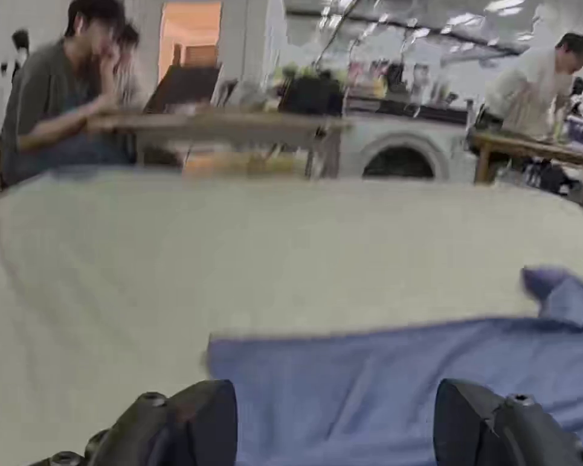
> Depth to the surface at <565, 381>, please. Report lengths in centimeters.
28.4 centimeters.
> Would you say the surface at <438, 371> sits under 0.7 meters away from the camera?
yes
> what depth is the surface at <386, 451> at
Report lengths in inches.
It's about 9.4 inches away.
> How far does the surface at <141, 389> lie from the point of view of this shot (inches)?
Looks like 11.8 inches.
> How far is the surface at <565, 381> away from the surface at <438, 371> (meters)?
They're about 0.162 meters apart.
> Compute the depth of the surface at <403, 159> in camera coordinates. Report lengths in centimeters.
Depth: 144.4 centimeters.
